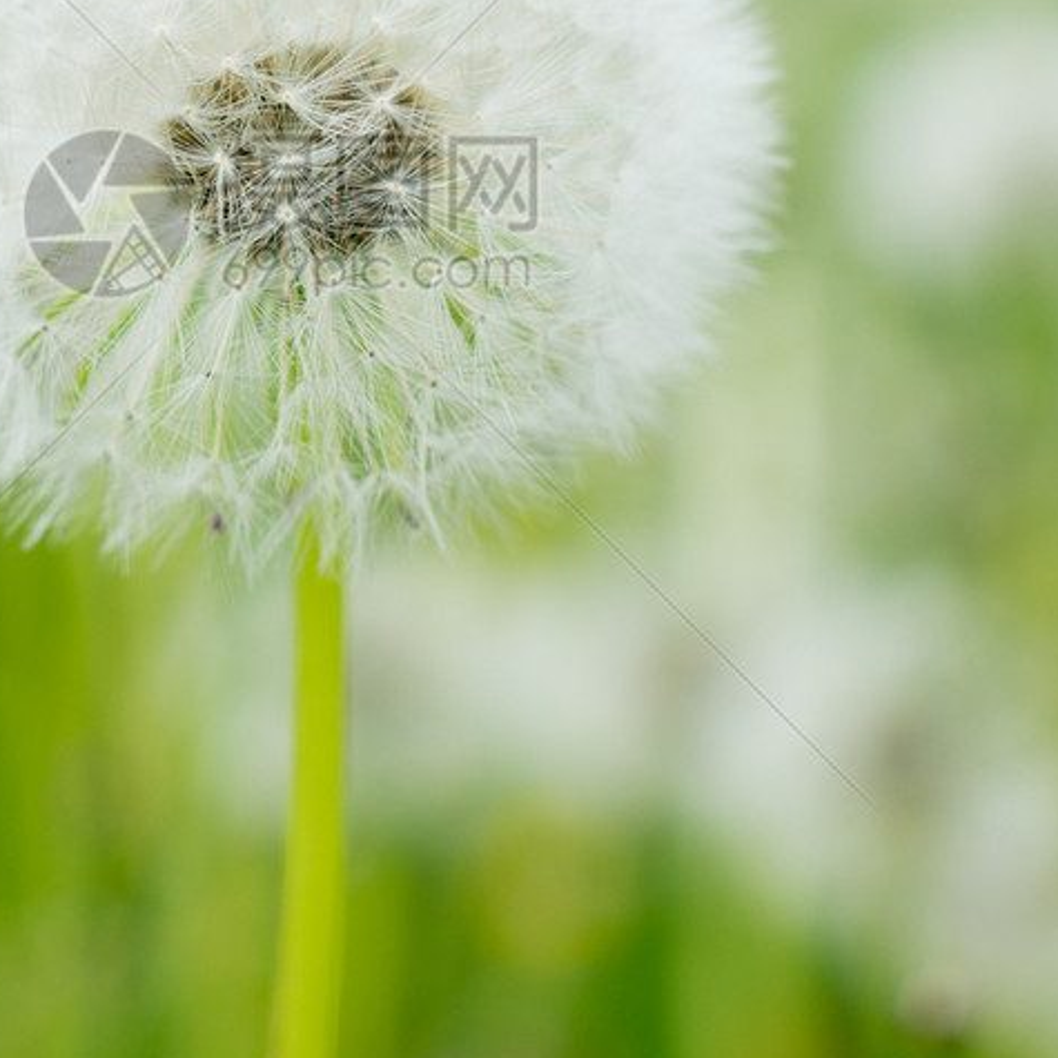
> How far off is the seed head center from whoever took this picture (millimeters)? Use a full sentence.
Along the camera's viewing axis, the seed head center is 186 mm out.
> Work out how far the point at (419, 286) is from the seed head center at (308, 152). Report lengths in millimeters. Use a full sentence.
The direct distance between the point at (419, 286) and the seed head center at (308, 152) works out to 9 mm.
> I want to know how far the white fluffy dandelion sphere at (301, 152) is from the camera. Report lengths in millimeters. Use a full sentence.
Relative to the camera, the white fluffy dandelion sphere at (301, 152) sits at a depth of 186 mm.
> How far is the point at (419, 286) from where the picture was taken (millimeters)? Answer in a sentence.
The distance between the camera and the point at (419, 286) comes out to 185 mm.
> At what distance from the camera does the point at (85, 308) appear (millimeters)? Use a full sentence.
From the viewpoint of this photo, the point at (85, 308) is 183 mm away.
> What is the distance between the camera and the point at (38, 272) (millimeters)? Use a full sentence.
The z-distance from the camera to the point at (38, 272) is 186 mm.
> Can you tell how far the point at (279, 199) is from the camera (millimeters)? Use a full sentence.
From the viewpoint of this photo, the point at (279, 199) is 185 mm away.
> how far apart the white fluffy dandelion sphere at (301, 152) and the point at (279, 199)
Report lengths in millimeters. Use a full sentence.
The straight-line distance between the white fluffy dandelion sphere at (301, 152) and the point at (279, 199) is 3 mm.
